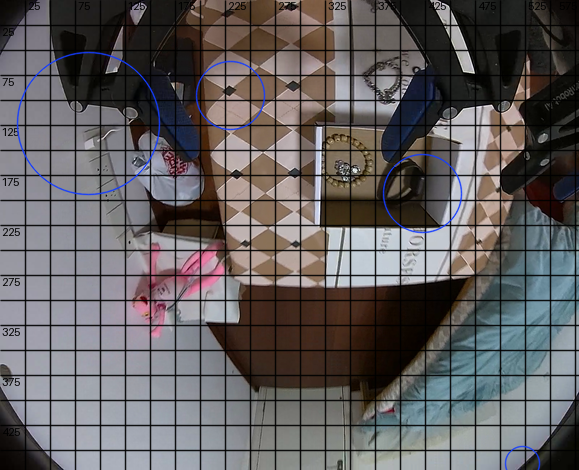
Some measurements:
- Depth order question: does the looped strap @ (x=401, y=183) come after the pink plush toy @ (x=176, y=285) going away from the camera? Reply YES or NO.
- NO
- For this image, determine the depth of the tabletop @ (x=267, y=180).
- 31.4 cm
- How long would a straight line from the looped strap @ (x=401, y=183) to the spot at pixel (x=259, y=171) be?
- 20.9 cm
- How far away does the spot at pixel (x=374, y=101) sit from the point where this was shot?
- 24.7 cm
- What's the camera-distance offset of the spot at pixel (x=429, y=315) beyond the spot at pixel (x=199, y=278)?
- 38.4 cm
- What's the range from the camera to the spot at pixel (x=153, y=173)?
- 60.0 cm
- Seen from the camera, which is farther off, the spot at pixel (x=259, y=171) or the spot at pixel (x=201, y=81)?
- The spot at pixel (x=201, y=81)
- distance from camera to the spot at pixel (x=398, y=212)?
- 29.2 cm
